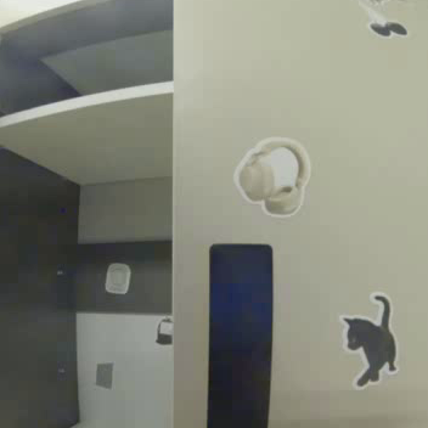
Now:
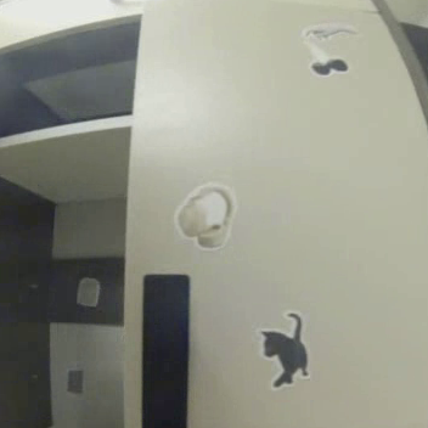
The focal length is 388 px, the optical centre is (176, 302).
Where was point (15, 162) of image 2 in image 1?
[36, 138]
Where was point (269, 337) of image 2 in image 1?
[353, 325]
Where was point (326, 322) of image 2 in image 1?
[409, 301]
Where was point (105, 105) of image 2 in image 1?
[136, 74]
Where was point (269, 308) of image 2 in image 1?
[345, 287]
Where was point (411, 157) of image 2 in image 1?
out of view
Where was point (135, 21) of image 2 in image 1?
out of view
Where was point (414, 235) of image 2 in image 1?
out of view
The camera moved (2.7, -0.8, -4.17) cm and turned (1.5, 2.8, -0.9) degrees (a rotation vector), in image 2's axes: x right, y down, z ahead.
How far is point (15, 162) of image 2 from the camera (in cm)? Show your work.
Same point in image 1: (36, 138)
Lens distortion: too large to triangulate
Depth ≈ 42.6 cm
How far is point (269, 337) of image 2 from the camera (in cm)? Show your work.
Same point in image 1: (353, 325)
Lens distortion: too large to triangulate
Depth ≈ 25.9 cm
